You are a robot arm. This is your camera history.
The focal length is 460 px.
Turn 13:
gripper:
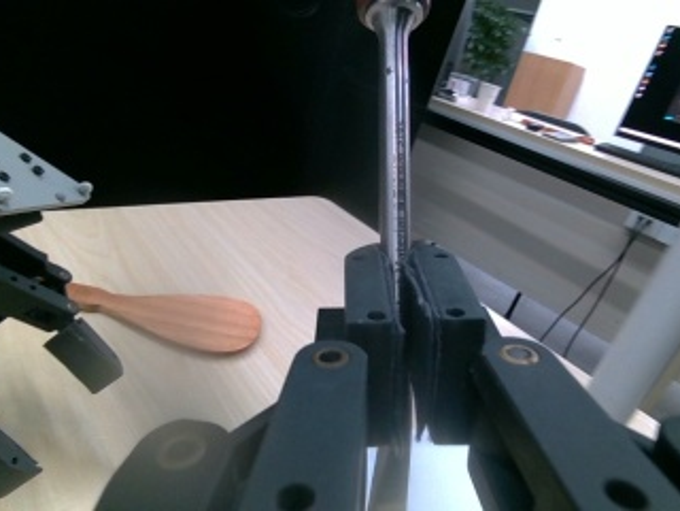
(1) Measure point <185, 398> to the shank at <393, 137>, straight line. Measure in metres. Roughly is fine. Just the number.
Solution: 0.3
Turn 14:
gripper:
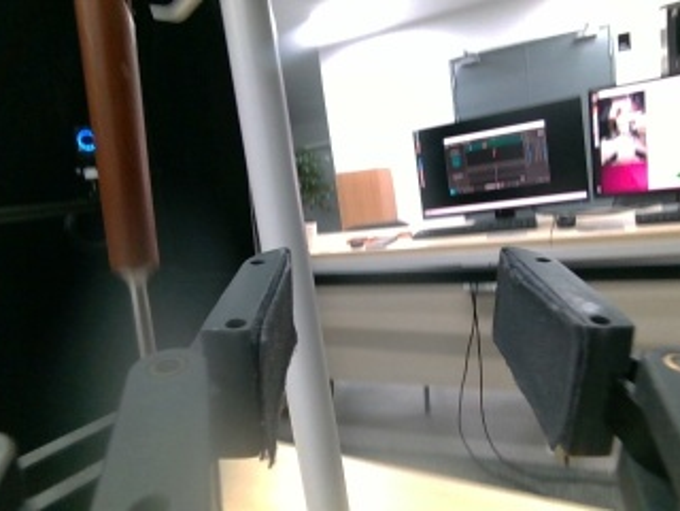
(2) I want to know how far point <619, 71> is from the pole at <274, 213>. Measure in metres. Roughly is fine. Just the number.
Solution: 4.3
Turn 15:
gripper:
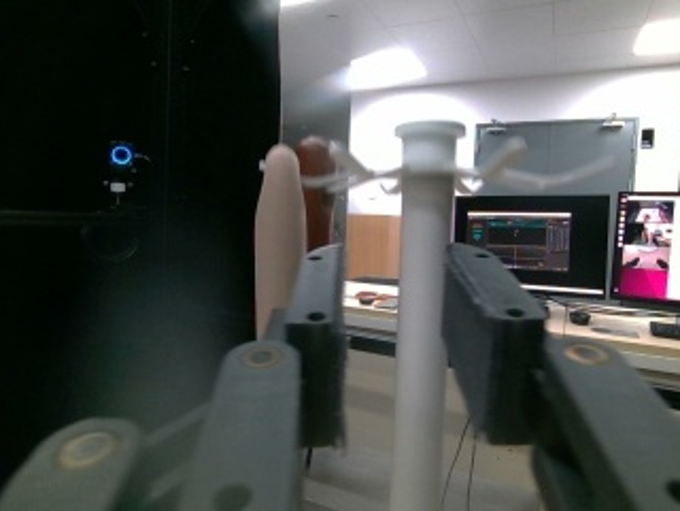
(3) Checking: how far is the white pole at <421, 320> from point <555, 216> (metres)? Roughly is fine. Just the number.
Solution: 1.6
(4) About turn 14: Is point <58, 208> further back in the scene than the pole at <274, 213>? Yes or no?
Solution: Yes
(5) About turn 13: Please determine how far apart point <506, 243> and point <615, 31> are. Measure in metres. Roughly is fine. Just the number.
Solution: 3.1
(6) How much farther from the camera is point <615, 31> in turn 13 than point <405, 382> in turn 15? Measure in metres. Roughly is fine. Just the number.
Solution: 3.4
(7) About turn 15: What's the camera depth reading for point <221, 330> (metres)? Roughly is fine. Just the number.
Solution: 1.5
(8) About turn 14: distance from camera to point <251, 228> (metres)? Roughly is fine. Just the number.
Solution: 1.4
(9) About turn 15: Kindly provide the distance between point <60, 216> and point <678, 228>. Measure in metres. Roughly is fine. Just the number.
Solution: 1.8
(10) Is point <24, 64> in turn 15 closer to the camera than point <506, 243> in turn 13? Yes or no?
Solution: Yes
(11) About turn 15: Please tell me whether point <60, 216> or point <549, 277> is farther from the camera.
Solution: point <549, 277>
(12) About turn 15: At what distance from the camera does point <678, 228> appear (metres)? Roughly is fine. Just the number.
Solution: 1.4
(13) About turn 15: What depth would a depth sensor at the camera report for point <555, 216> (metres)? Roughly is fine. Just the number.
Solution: 1.6
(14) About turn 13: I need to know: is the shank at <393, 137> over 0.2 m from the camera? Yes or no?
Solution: No
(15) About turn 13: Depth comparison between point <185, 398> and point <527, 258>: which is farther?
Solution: point <527, 258>
